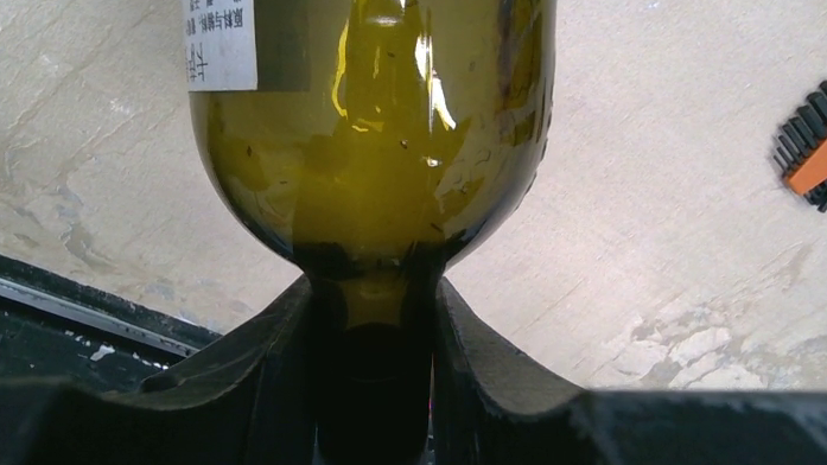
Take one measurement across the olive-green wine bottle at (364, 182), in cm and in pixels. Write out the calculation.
True span ≈ 6.8 cm
Edge pixels: (210, 175), (526, 190)
Span in the image = √((526 - 210)² + (190 - 175)²) = 316 px
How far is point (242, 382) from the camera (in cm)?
7.0
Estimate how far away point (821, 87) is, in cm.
26.4
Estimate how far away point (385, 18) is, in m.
0.085
